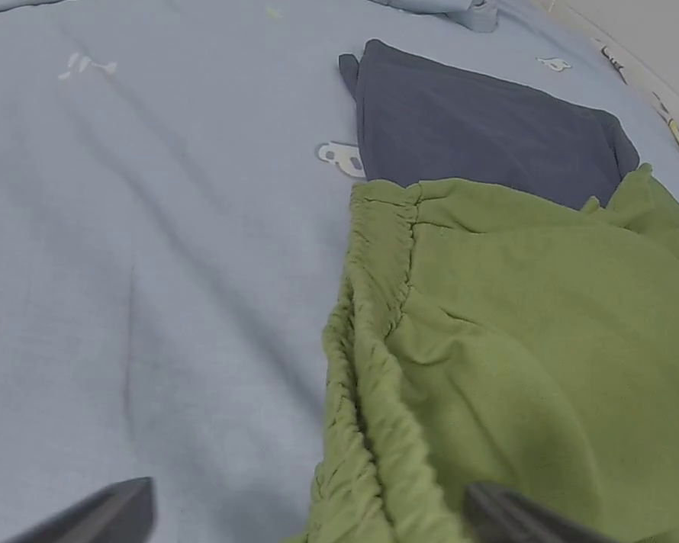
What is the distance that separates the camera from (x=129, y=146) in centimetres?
20.7

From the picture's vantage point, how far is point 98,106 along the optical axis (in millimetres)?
228

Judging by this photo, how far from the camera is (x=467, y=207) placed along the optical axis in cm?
19.1

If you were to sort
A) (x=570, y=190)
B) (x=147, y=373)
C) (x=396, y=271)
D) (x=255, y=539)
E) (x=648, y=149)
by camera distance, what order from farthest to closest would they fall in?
(x=648, y=149) → (x=570, y=190) → (x=396, y=271) → (x=147, y=373) → (x=255, y=539)

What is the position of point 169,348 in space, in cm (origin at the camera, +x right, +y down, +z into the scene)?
(-6.4, 2.9, 14.0)

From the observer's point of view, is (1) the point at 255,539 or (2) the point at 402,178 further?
(2) the point at 402,178

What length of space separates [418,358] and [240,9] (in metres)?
0.420

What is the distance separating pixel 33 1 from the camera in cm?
35.5

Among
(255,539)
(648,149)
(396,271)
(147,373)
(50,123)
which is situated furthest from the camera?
(648,149)

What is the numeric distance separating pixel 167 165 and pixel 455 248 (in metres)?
0.156

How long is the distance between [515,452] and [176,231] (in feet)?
0.554

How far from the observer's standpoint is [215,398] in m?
0.132

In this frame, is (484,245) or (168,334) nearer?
(168,334)

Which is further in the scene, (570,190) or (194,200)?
(570,190)

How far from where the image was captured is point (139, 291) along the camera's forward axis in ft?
0.498

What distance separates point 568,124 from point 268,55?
0.262 metres

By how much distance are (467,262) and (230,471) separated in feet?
0.423

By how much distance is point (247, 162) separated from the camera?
215 mm

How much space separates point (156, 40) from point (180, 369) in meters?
0.313

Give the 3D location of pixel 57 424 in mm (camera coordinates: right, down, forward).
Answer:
(-98, 53, 112)

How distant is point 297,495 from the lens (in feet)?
0.387

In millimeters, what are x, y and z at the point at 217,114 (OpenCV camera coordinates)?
(-78, -102, 241)

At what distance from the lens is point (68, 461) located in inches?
4.14
